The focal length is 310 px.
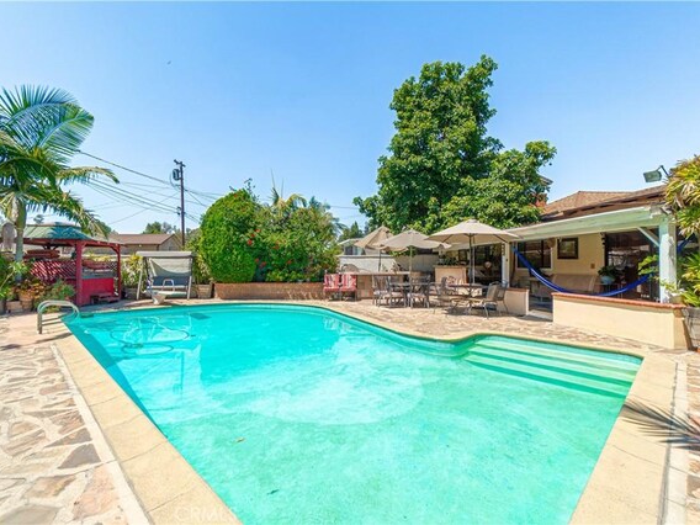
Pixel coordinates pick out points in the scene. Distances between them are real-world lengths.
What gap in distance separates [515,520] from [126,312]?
12.7m

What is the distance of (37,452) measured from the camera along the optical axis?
8.63 ft

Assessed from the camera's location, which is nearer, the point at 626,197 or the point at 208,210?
the point at 626,197

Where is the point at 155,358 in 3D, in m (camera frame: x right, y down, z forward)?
(-4.33, 2.13, 6.93)

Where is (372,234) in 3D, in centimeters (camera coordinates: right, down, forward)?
(108, -131, 1458)

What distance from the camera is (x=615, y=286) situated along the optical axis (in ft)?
32.9

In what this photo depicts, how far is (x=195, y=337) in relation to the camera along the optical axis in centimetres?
873

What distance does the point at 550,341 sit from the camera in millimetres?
6253

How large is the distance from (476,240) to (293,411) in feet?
30.3

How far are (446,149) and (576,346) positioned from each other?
10.8m

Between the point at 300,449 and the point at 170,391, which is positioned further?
the point at 170,391

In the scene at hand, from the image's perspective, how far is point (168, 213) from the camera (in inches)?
1073

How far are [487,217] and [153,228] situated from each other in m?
71.7

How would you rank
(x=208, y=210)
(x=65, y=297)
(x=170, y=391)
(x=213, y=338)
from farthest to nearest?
(x=208, y=210) → (x=65, y=297) → (x=213, y=338) → (x=170, y=391)

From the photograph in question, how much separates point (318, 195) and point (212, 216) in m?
16.3

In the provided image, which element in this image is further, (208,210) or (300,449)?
(208,210)

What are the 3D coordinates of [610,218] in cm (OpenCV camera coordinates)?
(557, -94, 662)

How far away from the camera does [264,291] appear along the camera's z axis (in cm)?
1401

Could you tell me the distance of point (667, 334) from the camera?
5.76 metres

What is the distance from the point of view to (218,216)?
44.0 ft

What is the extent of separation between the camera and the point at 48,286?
413 inches

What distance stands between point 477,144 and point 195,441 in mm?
16174

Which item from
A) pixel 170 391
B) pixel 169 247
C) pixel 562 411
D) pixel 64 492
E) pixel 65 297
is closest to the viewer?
pixel 64 492
